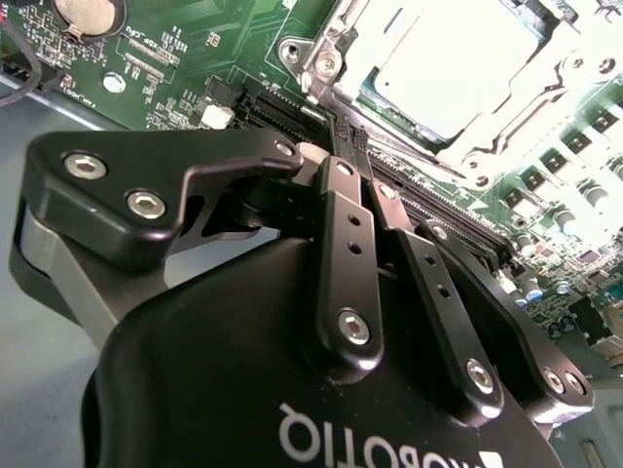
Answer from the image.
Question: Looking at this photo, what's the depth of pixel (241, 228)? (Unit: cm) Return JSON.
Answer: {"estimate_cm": 11.7}

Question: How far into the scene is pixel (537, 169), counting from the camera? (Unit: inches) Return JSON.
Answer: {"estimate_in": 6.2}

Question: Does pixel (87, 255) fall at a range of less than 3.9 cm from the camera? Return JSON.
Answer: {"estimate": false}

